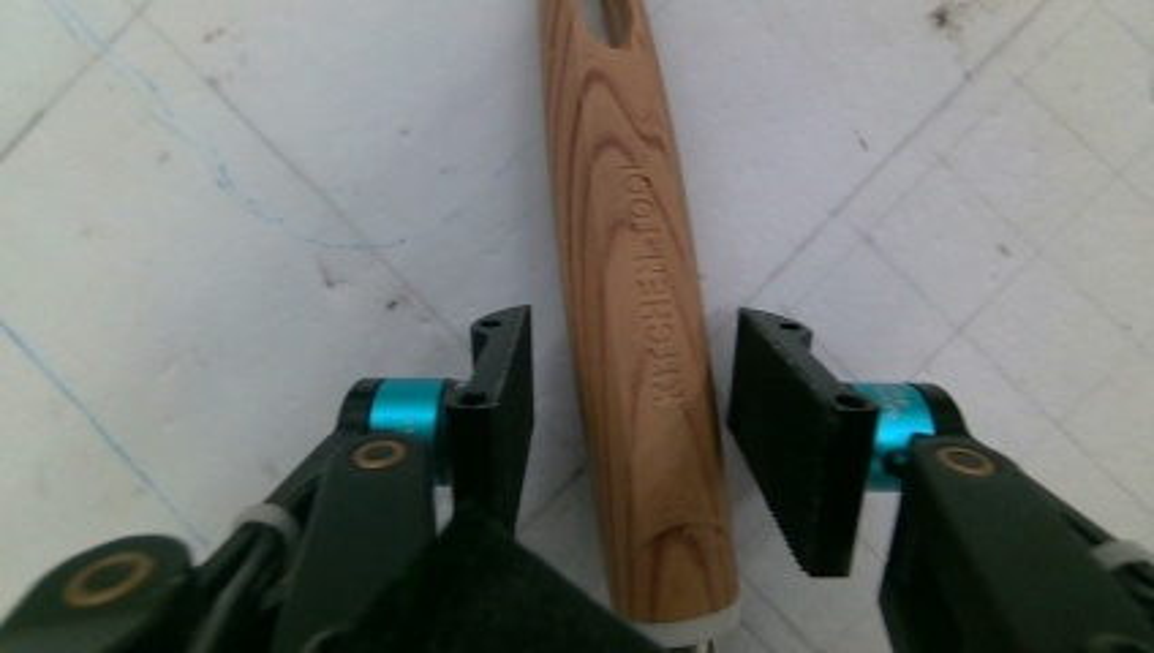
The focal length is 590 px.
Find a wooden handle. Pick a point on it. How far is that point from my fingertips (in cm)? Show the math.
Where the fingertips would meet: pixel (627, 365), depth ≈ 11.4 cm
Wooden handle: pixel (619, 197), depth ≈ 9.5 cm
Ahead = object depth - fingertip depth = 9.5 - 11.4 = -1.9 cm
Right of the fingertips ≈ -0.3 cm
Down from the fingertips ≈ -2.8 cm
Total distance = √(ahead² + right² + down²) = √((-1.9)² + (-0.3)² + (-2.8)²) = 3.4 cm
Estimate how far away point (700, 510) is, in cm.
9.1
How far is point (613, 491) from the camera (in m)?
0.093
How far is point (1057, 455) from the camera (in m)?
0.104
